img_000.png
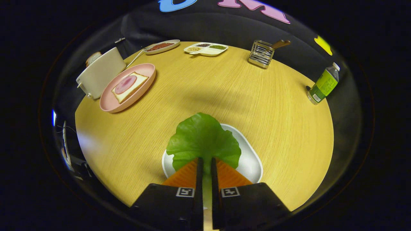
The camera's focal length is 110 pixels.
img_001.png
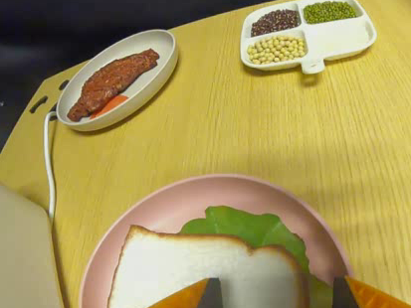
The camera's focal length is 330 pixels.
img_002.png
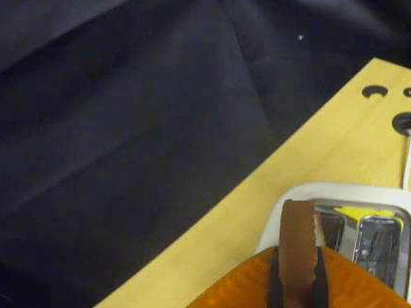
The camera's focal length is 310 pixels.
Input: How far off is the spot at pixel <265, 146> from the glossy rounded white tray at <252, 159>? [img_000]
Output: 4.0 cm
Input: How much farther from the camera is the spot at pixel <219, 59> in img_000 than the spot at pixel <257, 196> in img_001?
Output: 8.6 cm
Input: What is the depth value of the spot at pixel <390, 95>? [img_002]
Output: 45.6 cm
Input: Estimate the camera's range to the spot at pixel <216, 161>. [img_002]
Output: 83.4 cm
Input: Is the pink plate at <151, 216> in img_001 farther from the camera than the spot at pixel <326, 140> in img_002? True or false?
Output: false
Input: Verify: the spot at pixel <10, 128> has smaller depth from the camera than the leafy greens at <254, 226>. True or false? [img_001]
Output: false
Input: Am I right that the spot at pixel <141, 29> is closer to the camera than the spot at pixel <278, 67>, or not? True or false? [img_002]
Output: true
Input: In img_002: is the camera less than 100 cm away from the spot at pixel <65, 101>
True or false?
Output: true
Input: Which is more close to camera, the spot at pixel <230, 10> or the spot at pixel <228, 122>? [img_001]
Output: the spot at pixel <228, 122>
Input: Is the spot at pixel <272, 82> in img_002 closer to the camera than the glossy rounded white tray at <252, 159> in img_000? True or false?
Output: false
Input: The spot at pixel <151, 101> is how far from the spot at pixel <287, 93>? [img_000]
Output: 37.3 cm
